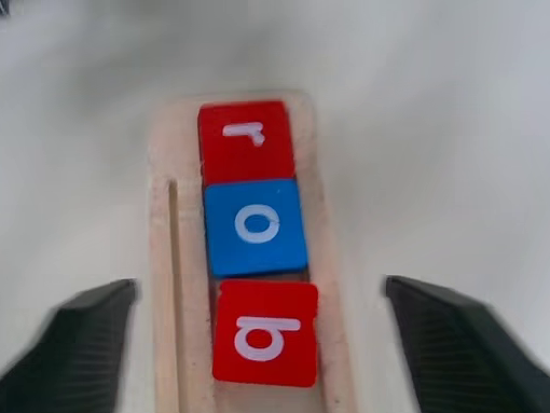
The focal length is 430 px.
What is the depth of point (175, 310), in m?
0.136
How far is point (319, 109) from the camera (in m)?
0.155
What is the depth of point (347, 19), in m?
0.167
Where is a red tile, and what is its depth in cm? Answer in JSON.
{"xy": [265, 345], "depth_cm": 12.3}
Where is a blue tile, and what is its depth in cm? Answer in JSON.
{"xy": [253, 224], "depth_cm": 13.8}
